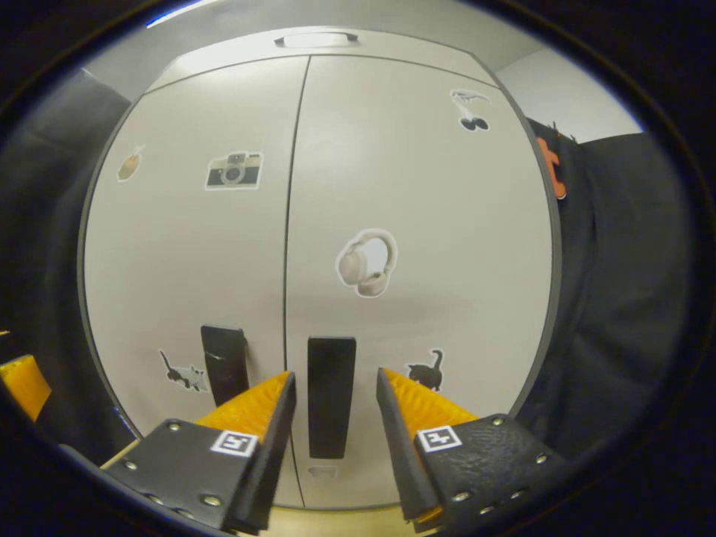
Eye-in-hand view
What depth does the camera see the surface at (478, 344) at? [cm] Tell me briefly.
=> Its depth is about 19 centimeters.
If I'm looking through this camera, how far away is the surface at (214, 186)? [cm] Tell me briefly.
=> 16 centimeters or so.
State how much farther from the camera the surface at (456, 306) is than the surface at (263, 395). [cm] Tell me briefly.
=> The surface at (456, 306) is 7 centimeters farther back.
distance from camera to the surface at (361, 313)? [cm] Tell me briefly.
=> About 17 centimeters.
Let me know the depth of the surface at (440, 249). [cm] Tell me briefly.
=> It's 18 centimeters away.
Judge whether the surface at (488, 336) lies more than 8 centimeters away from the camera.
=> Yep
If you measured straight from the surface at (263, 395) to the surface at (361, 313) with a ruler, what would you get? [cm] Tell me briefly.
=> ~10 centimeters
